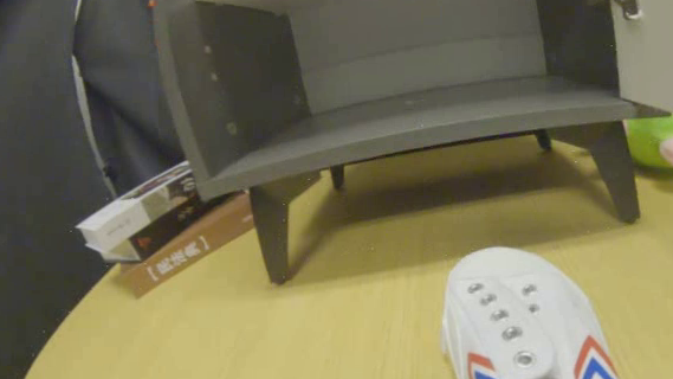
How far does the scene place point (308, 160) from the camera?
0.818 feet

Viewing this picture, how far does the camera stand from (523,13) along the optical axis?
405mm

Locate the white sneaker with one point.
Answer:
(521, 349)

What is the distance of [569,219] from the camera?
0.31 metres

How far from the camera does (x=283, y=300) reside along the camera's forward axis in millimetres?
305

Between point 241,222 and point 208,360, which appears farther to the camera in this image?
point 241,222

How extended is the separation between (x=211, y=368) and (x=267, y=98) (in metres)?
0.29

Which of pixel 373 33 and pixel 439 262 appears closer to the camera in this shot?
pixel 439 262

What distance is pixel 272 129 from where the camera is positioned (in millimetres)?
391

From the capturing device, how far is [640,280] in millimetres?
200

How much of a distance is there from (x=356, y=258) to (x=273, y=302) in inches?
3.35

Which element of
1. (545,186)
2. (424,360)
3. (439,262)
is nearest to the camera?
(424,360)

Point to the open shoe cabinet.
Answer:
(414, 114)

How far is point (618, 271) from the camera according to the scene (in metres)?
0.22

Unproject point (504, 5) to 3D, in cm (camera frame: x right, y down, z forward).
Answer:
(17.9, -27.6, 40.6)

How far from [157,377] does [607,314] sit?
336 millimetres

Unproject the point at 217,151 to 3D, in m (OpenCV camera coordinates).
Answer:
(-0.094, -0.036, 0.289)

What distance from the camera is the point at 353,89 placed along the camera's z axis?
1.610 feet
